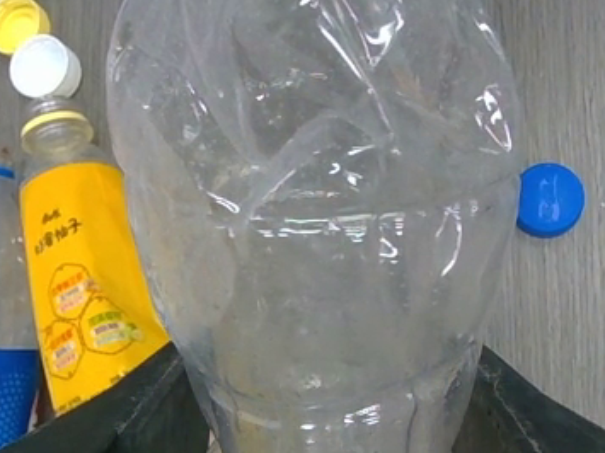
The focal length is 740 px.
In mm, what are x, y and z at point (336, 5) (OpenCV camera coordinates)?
(4, -27, 92)

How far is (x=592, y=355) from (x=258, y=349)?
23.7 cm

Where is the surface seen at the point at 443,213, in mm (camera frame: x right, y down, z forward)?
(18, -2, 92)

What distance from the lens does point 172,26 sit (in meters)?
0.097

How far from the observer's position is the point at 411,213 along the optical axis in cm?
9.1

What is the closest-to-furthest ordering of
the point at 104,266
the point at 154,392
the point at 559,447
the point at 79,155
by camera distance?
the point at 559,447
the point at 154,392
the point at 104,266
the point at 79,155

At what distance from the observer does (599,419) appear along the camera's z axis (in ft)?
0.948

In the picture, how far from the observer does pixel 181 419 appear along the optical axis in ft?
0.369

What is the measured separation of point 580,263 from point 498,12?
0.380 feet

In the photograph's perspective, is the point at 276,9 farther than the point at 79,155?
No

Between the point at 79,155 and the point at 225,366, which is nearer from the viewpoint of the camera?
the point at 225,366

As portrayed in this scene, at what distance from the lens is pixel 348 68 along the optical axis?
91 mm

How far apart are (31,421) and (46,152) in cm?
11.7

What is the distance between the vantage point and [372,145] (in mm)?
90

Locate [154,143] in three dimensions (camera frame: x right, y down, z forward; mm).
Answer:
(-19, -11, 97)

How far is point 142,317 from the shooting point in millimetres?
290

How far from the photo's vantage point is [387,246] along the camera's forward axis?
0.298 feet

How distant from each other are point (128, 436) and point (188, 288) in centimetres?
2.0

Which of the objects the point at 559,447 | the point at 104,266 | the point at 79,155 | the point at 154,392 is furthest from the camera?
the point at 79,155

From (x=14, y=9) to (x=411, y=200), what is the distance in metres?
0.338

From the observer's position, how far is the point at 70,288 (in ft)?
0.939

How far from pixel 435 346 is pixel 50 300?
22.4cm

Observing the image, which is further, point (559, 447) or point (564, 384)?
point (564, 384)
